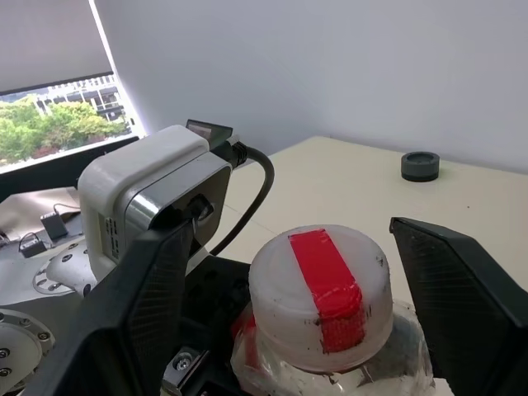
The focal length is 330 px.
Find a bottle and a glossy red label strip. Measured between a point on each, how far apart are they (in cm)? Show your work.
Bottle: at (325, 332), depth ≈ 6.9 cm
Glossy red label strip: at (336, 292), depth ≈ 7.1 cm
Difference in the image plane ≈ 0.8 cm
Depth difference = 7.1 − 6.9 = 0.2 cm
Total distance = √(difference in the image plane² + depth difference²) = √(0.8² + 0.2²) = 0.8 cm
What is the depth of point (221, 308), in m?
0.12
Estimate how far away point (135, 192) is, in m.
0.10
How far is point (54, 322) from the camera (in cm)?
17.2
